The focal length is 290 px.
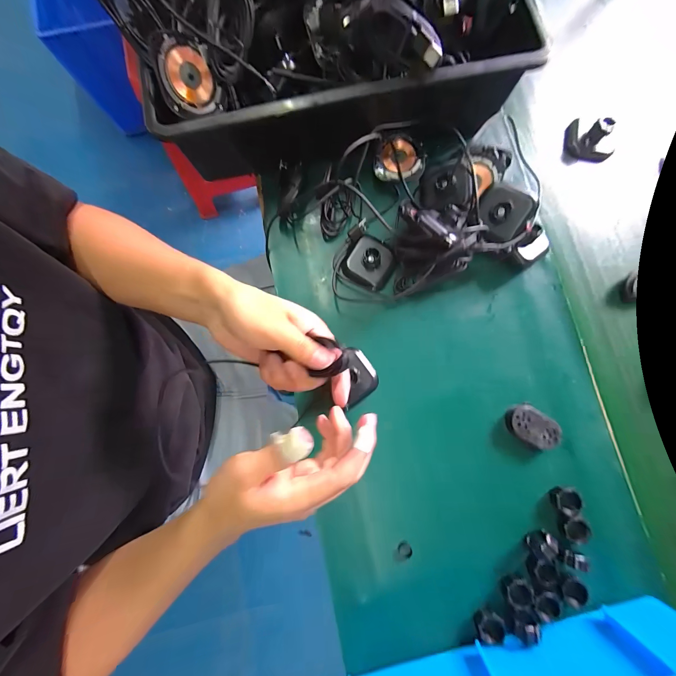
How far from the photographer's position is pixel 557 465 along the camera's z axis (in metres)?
0.309

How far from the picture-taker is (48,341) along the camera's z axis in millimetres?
240

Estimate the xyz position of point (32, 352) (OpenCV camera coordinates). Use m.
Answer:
(-0.241, 0.011, 0.228)

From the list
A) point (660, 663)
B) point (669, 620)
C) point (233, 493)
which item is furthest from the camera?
point (669, 620)

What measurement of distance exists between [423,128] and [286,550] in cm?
116.4

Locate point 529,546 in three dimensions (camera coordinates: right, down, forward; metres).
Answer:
(0.197, 0.214, 0.296)

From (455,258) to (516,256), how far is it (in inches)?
2.88

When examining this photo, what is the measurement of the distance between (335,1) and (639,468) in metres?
0.583

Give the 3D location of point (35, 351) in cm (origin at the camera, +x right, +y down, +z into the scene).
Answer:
(-24.1, 1.1, 22.9)

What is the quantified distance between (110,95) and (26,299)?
1.313 meters

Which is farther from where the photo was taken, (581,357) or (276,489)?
(581,357)

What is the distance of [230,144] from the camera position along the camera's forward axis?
12.36 inches

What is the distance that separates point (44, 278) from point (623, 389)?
1.955 feet

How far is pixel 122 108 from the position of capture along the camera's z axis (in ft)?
3.568

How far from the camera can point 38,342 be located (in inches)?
9.16

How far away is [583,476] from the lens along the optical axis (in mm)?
306

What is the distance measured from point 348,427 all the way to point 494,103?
14.60 inches

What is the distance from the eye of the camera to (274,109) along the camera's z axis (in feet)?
0.927

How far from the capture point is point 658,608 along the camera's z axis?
0.909ft

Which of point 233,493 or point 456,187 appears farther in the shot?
point 456,187

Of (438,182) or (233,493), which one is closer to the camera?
(233,493)

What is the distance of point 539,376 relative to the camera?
12.89 inches

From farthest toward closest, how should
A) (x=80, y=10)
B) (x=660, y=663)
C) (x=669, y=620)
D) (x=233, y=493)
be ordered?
1. (x=80, y=10)
2. (x=669, y=620)
3. (x=660, y=663)
4. (x=233, y=493)
